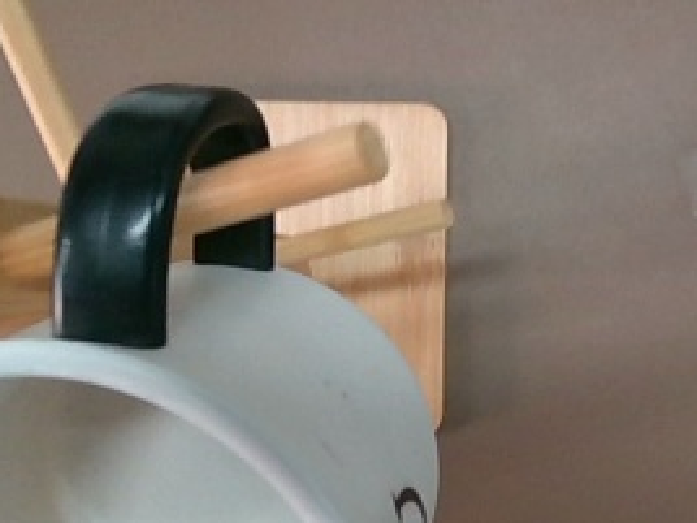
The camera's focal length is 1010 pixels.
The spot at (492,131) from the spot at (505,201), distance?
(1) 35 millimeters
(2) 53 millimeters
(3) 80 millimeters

1

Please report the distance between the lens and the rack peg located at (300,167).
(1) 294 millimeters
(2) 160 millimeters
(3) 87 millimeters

2

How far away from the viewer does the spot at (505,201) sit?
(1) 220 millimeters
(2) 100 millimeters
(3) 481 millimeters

3

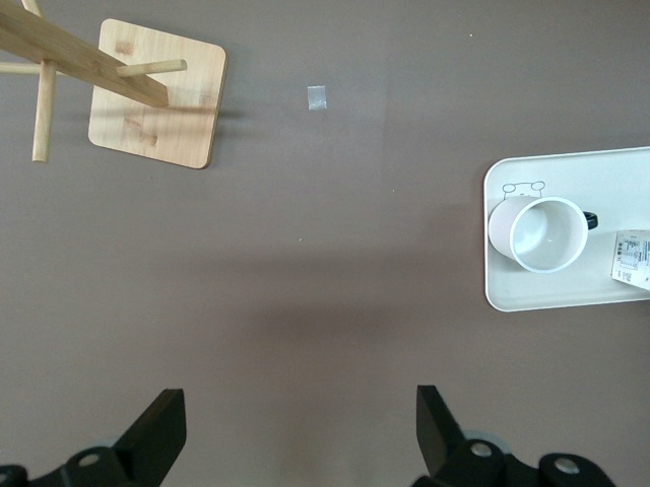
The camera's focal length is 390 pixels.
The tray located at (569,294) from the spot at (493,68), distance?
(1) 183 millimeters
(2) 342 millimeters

2

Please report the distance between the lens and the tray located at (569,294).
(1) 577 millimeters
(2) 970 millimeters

1

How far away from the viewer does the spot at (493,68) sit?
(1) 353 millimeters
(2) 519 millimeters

2

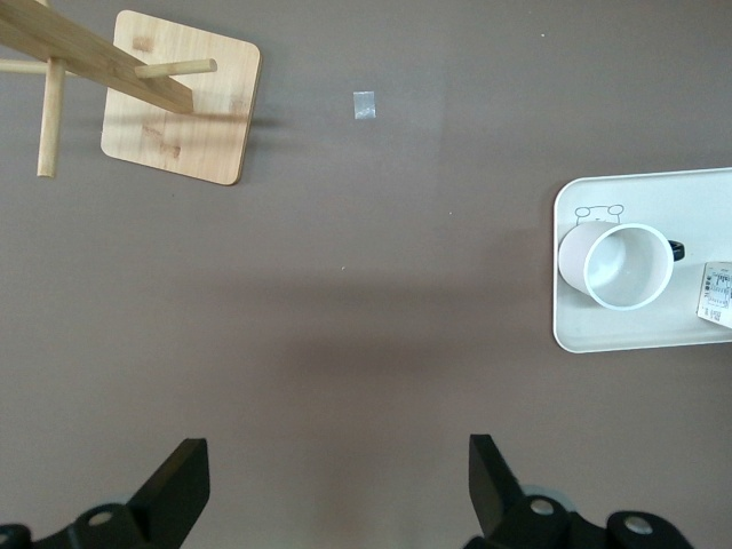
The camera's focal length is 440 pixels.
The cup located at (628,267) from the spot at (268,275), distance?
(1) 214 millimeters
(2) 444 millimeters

2

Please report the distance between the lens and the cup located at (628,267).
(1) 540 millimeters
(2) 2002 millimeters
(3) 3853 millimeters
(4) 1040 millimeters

1

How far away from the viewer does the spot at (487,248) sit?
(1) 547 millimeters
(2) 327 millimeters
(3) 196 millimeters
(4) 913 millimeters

1

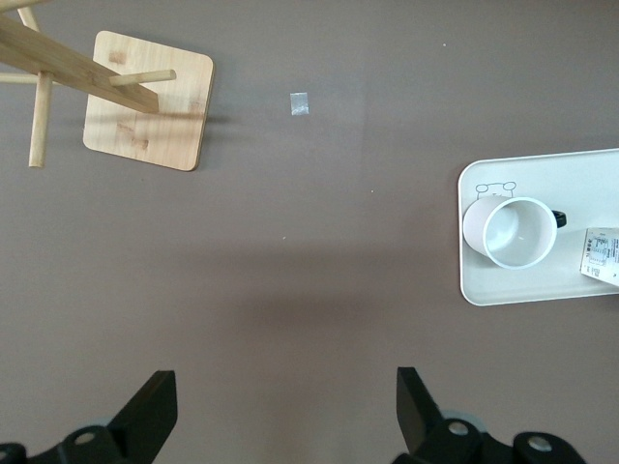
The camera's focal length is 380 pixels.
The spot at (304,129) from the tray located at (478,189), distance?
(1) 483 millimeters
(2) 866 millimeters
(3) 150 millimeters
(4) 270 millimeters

4

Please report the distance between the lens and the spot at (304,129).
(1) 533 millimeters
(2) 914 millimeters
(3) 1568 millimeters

1

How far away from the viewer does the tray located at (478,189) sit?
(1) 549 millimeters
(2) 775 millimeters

1

